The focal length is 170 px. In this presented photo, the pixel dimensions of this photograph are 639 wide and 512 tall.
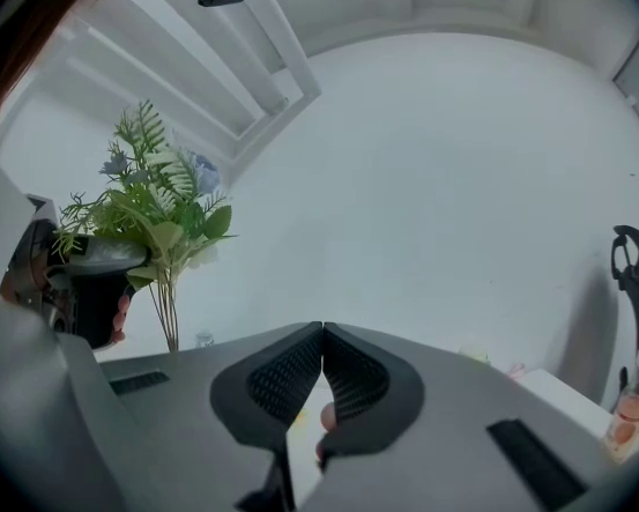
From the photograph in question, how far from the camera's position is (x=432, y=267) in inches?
17.85

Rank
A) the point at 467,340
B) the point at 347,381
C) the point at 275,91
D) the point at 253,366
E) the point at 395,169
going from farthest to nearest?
the point at 275,91 → the point at 395,169 → the point at 467,340 → the point at 347,381 → the point at 253,366

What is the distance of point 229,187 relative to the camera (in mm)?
768

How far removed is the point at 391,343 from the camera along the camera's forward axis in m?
0.08

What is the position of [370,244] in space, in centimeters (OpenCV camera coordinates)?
(15.8, -3.5, 53.0)

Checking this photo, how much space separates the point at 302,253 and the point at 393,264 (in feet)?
1.01

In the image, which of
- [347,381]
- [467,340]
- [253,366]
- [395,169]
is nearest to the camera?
[253,366]

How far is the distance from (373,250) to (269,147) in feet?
2.29

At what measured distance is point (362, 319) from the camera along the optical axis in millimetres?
517

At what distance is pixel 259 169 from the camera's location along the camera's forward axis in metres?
0.76

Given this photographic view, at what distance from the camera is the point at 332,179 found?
604mm

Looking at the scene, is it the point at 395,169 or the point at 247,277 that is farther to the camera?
the point at 247,277

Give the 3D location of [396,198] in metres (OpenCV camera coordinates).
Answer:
(0.247, -0.182, 0.510)

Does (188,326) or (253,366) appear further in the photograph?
(188,326)

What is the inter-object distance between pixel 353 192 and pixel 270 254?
384 mm

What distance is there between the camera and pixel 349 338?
91 millimetres

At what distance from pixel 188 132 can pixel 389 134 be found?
2.704 feet

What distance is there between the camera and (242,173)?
2.617 ft

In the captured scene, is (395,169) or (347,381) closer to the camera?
(347,381)

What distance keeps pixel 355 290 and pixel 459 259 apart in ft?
1.07

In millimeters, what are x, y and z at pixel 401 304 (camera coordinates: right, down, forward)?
(237, 145, 478)

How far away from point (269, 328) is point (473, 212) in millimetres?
800

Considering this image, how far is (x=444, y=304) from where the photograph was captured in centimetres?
43.1
